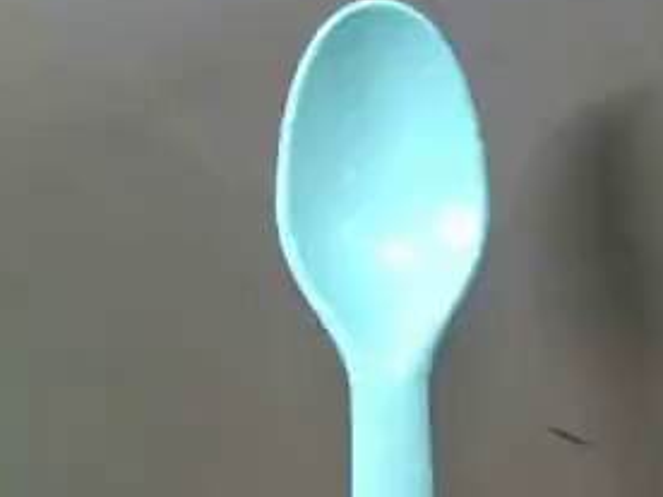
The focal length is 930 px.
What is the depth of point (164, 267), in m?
0.231
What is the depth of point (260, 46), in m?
0.198
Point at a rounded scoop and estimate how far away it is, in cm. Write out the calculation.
Location: (380, 174)
Opposite edges: (277, 183), (486, 183)
Size in the image = 486 - 277 = 209 px
Actual size ≈ 3.3 cm
Depth = focal length × actual size / size in the image = 930 × 3.3 / 209 = 14.7 cm
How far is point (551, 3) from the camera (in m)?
0.168
